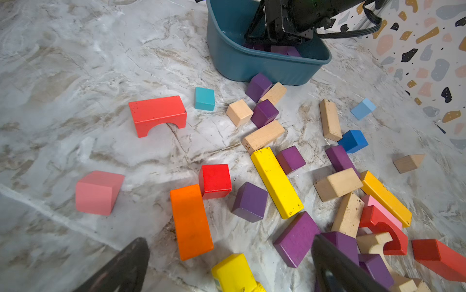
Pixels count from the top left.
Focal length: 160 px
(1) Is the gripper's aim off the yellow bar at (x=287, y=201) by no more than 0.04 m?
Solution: No.
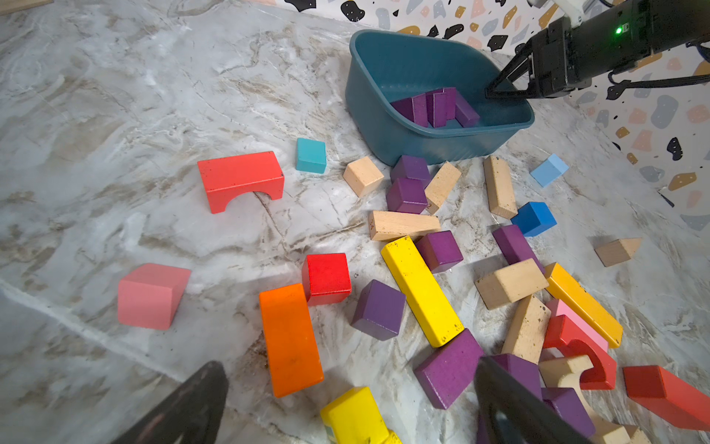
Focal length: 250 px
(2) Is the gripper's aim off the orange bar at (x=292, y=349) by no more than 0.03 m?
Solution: No.
